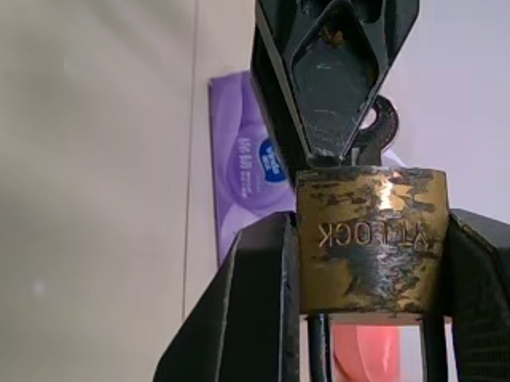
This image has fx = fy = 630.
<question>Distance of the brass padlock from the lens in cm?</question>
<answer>9.2 centimeters.</answer>
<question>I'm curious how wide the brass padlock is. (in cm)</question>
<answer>2.1 centimeters.</answer>
